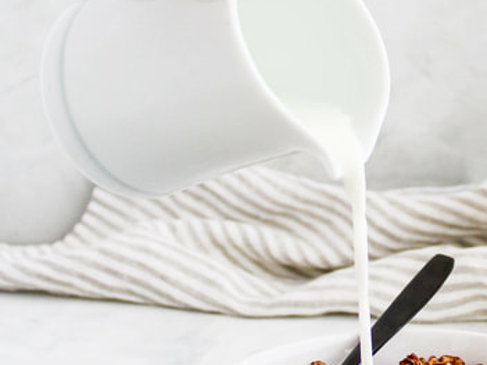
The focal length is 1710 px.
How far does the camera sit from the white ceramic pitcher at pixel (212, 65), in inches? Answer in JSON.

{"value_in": 21.8}

